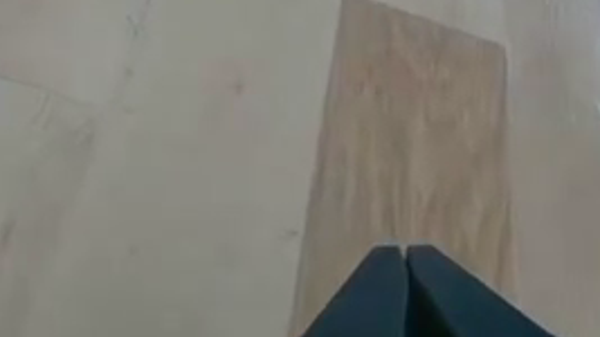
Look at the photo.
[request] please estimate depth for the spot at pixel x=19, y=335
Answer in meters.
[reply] It's 0.120 m away.
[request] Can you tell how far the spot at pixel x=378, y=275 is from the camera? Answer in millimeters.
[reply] 95 mm.
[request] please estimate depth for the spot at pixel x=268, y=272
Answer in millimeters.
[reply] I'd say 138 mm.
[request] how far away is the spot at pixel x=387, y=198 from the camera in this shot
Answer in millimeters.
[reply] The camera is 154 mm from the spot at pixel x=387, y=198.
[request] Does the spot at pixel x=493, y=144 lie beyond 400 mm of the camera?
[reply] No
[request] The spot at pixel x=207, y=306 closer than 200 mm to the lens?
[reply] Yes
